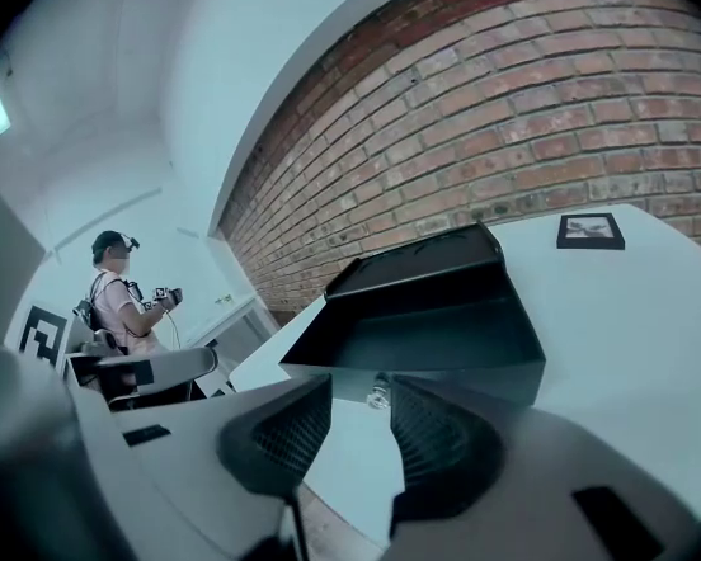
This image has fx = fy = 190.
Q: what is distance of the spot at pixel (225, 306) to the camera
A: 127.0 centimeters
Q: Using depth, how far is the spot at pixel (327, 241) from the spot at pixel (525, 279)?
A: 75.3 centimeters
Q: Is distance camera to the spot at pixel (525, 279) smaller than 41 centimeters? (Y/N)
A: Y
